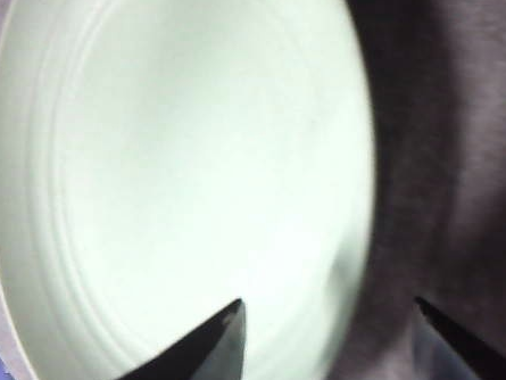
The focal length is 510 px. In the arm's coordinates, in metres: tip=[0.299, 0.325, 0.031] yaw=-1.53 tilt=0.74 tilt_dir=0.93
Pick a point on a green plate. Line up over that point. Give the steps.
Green plate: at (174, 168)
Where the gripper would land: (345, 308)
Gap right in the picture ≈ -0.082 m
Gap up in the picture ≈ 0.045 m
Picture right, in the arm's axes = (cos(yaw), sin(yaw)) = (cos(-1.53), sin(-1.53)) = (0.041, -0.999)
Picture up, in the arm's axes = (-sin(yaw), cos(yaw)) = (0.999, 0.041)
Move = gap right · picture right + gap up · picture up = -0.082 · (0.041, -0.999) + 0.045 · (0.999, 0.041) = (0.042, 0.084) m
New position = tip + move = (0.299, 0.325) + (0.042, 0.084) = (0.341, 0.409) m
Distance to move = √(0.042² + 0.084²) = 0.094 m
Already lined up (within 0.02 m)? 0.094 ≥ 0.02, so no
